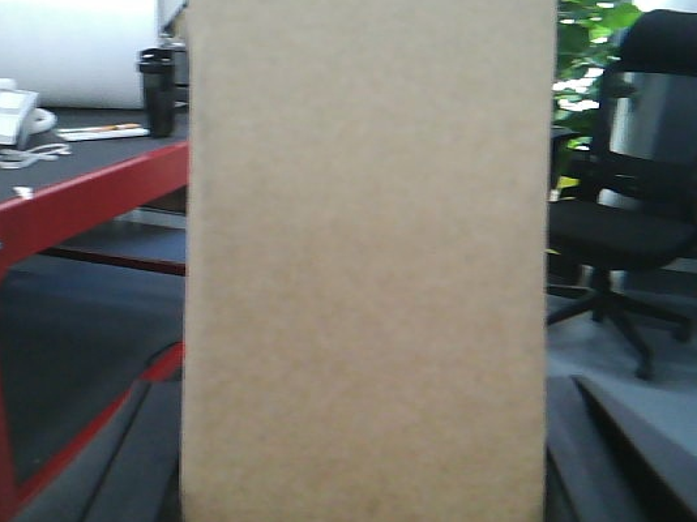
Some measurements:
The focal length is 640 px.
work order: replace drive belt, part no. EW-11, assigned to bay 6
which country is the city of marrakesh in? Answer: marrakesh is in morocco.
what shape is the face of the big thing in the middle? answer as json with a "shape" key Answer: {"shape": "rectangle"}
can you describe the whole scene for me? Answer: a plain tan surface fills the middle of the view, right in front of the camera and between two dark gripper jaws. on the left there's a dark-topped table with a red frame and a few items on it, including a black cup. on the right, a black office chair sits on a grey floor near some green leaves.
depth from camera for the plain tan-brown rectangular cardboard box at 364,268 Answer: roughly 8 cm
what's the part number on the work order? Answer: the part number is EW-11.
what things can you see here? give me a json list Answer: ["cardboard box", "office chair", "table with a red edge", "black cup", "green plant", "white cable", "gripper jaws"]
